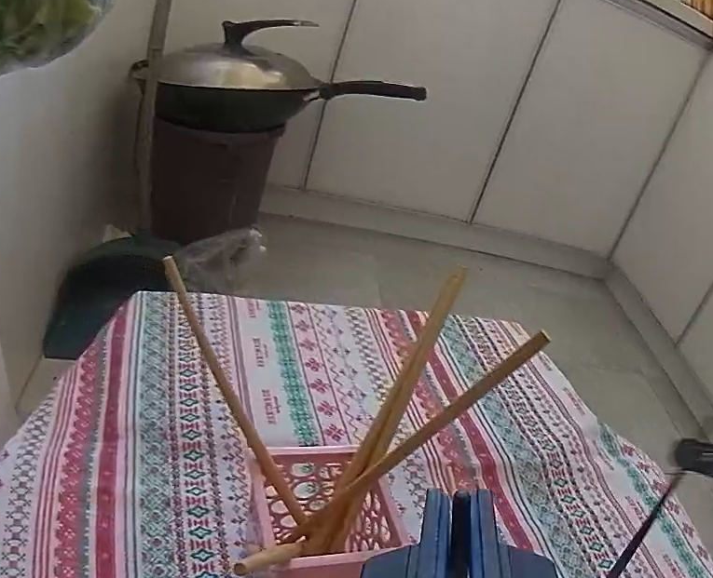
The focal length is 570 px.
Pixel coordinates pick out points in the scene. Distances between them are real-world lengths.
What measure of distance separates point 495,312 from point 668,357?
0.41 meters

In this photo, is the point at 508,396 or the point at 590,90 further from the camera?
the point at 590,90

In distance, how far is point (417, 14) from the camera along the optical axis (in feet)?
3.57

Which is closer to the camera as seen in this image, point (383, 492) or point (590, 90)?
point (383, 492)

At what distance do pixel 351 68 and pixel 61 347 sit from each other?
0.77 meters

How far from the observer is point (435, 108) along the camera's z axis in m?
1.21

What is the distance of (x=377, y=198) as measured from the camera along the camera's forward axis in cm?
132.7

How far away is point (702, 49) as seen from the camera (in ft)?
3.64

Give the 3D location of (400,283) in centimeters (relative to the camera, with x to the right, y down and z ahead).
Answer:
(9.4, -1.2, 123.5)

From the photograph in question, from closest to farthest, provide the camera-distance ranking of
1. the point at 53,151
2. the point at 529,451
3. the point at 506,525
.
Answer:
the point at 506,525 → the point at 529,451 → the point at 53,151

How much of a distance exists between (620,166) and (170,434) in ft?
4.06

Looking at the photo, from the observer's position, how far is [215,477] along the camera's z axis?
408 mm

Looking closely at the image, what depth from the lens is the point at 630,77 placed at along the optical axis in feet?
3.81

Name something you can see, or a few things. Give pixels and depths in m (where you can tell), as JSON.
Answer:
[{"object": "lidded wok", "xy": [250, 76], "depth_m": 0.885}, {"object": "pink lattice basket", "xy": [324, 551]}, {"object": "patterned tablecloth", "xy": [91, 504], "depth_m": 0.359}, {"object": "black chopstick", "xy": [627, 556]}]

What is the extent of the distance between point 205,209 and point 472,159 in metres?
0.61

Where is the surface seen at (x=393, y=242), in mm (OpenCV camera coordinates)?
(87, -111, 1365)

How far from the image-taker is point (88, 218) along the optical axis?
97.0 cm

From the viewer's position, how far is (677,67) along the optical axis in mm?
1139
